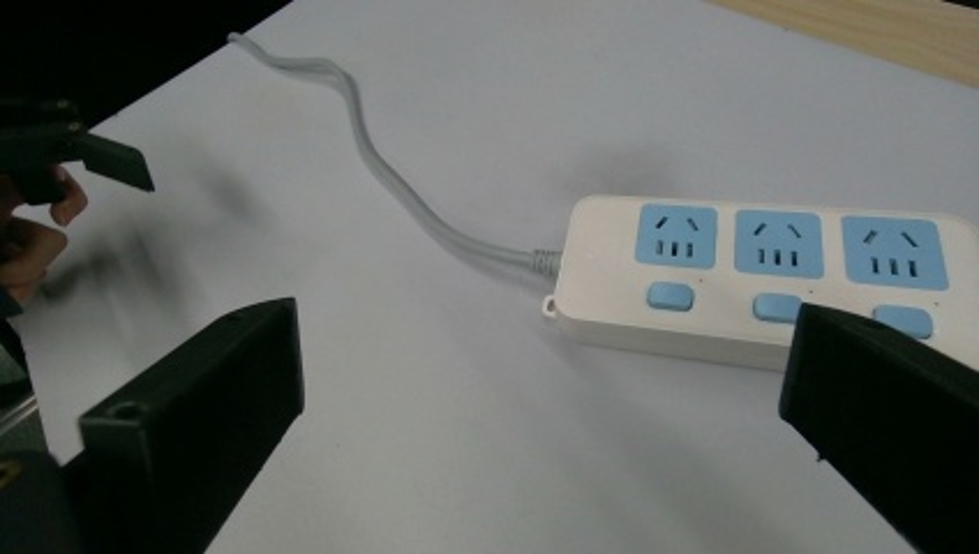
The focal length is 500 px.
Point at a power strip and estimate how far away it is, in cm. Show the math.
Location: (689, 278)
Opposite edges: (759, 365), (768, 206)
Apparent size = √((768 - 759)² + (365 - 206)²) = 159 px
True size ≈ 7.1 cm
Distance from the camera = focal length · true size / apparent size = 500 · 7.1 / 159 = 22.3 cm
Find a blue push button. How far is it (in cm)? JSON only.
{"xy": [776, 305], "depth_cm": 20.1}
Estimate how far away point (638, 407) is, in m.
0.221
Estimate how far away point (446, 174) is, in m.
0.323
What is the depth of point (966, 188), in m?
0.239
